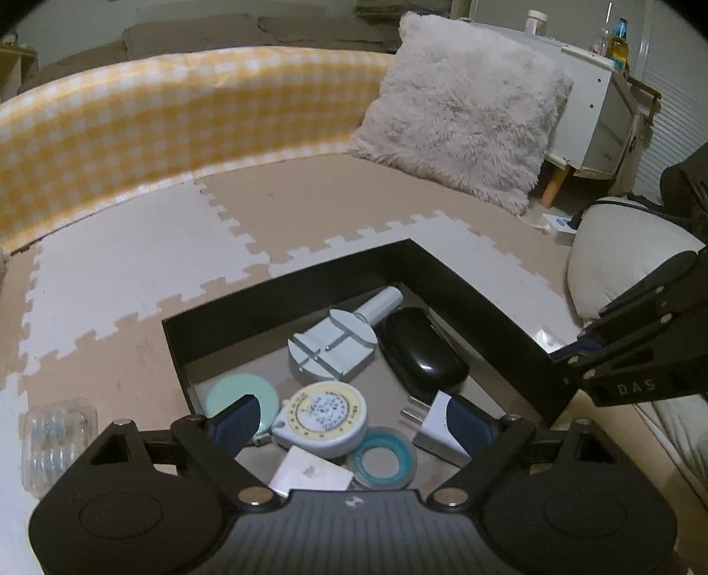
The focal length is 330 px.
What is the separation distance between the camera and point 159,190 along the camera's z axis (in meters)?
0.437

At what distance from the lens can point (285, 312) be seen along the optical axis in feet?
0.759

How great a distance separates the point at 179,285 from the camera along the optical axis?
0.953 ft

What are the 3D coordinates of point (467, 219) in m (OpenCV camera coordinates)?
(0.174, -0.157, 0.467)

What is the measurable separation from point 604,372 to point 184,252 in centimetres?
38.6

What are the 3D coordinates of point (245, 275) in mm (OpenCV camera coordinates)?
(-107, -46, 312)

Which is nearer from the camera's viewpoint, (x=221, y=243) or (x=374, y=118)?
(x=221, y=243)

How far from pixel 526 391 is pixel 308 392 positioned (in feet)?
0.498

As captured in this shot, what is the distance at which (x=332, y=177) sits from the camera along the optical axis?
513 mm

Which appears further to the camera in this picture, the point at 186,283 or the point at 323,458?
the point at 186,283

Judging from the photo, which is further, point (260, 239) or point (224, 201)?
point (224, 201)

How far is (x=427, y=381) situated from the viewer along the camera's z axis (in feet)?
0.716

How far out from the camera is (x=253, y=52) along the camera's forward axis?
14.61 inches

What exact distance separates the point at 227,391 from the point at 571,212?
0.807 meters

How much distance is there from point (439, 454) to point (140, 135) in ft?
1.758

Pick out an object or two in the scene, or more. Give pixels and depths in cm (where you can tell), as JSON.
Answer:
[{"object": "clear plastic blister pack", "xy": [57, 442]}, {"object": "yellow checked bumper", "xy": [155, 128], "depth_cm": 35.7}, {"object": "black open box", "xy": [447, 274], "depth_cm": 23.8}]

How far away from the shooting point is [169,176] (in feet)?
1.457

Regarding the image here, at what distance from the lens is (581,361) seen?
0.151 metres
